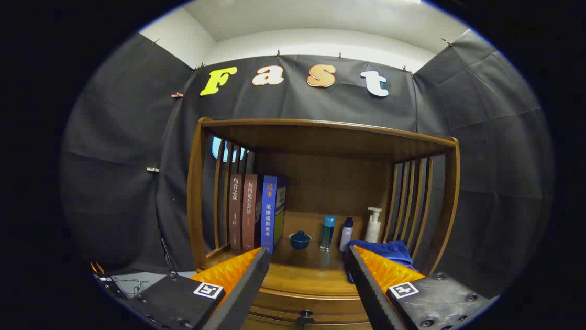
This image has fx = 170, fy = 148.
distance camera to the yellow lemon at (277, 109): Yellow lemon not visible
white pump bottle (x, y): (373, 224)
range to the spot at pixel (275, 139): 16.9 inches
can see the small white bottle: Yes
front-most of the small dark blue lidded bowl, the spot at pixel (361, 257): The spot at pixel (361, 257)
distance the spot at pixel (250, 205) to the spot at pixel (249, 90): 37.9 inches
